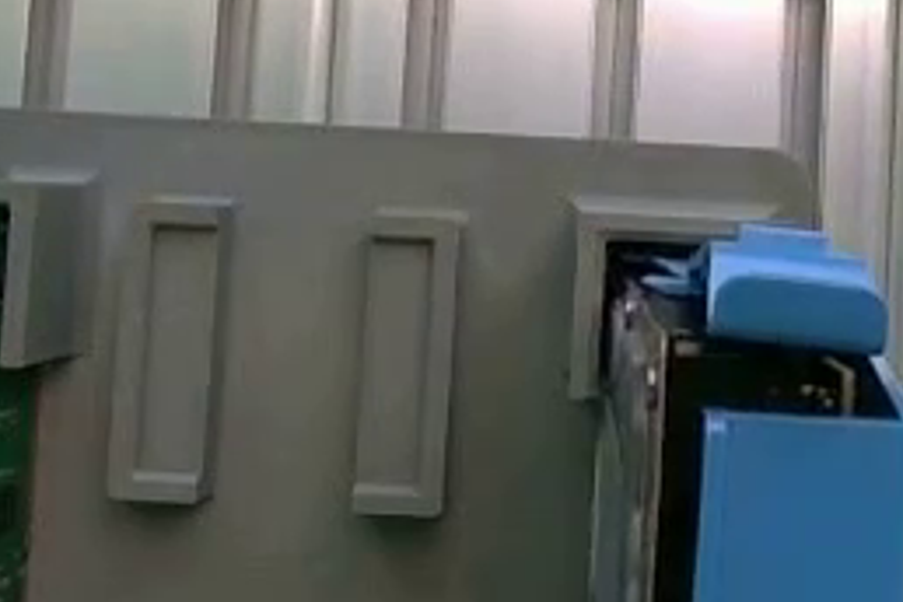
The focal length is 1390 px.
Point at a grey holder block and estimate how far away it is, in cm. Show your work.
Location: (407, 351)
Edge pixels: (395, 516), (416, 212)
Size in pixels = √((416 - 395)² + (516 - 212)²) = 305 px
Real size ≈ 5.9 cm
Depth = focal length × real size / size in pixels = 1390 × 5.9 / 305 = 26.9 cm
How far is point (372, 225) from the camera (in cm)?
27.1
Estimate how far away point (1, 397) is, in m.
0.26
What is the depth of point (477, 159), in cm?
27.9
